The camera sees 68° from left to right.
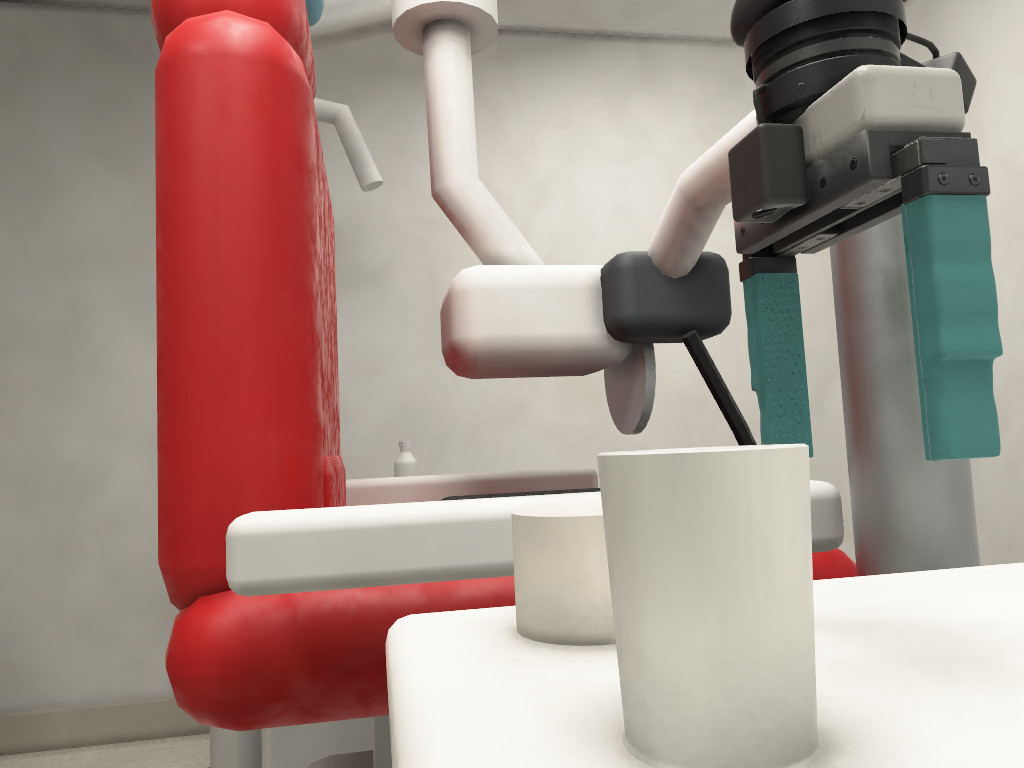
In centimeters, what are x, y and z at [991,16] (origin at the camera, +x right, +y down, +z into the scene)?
(185.8, -142.4, 294.2)

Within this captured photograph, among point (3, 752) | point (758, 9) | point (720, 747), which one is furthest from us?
point (3, 752)

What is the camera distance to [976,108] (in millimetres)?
3027

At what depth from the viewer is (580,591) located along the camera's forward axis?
35.7 centimetres

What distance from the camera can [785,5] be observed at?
332 mm

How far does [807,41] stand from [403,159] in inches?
125.46

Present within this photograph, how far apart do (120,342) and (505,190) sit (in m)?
1.74

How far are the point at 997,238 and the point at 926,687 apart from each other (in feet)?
10.68

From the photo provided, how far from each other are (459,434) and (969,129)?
2429mm

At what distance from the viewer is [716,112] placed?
363.8cm

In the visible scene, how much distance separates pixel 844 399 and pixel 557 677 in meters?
0.57

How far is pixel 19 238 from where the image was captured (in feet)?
9.96

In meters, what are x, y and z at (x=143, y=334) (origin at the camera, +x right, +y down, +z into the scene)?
(-1.498, -0.201, 3.085)

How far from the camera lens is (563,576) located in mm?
360

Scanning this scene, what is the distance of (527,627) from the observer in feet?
1.23

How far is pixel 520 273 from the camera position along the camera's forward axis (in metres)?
1.39

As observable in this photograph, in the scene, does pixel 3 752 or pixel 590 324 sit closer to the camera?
pixel 590 324

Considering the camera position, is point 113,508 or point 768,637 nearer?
point 768,637

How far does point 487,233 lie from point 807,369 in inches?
102.00

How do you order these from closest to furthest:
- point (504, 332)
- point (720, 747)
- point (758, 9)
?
point (720, 747) → point (758, 9) → point (504, 332)

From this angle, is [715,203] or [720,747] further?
[715,203]

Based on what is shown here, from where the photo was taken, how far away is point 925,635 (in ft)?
1.13

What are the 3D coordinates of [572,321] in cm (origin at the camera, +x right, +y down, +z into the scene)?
(11.1, -11.4, 138.9)
